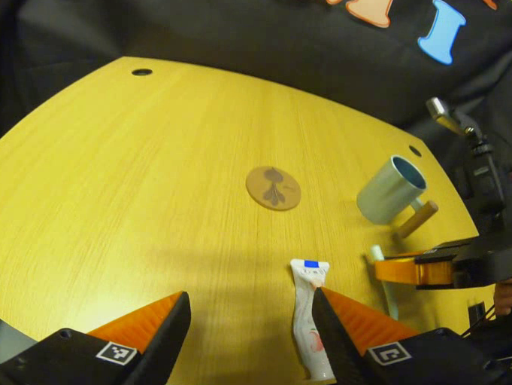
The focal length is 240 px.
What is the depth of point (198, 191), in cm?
30.0
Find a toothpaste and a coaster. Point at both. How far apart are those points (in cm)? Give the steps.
Toothpaste: pixel (309, 270), depth ≈ 24.0 cm
Coaster: pixel (272, 184), depth ≈ 34.5 cm
Gap across the image ≈ 11.3 cm
Depth gap = 34.5 − 24.0 = 10.5 cm
Distance = √(gap across the image² + depth gap²) = √(11.3² + 10.5²) = 15.4 cm
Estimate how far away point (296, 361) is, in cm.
18.6
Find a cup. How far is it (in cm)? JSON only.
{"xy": [395, 187], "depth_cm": 29.7}
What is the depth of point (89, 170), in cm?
26.5
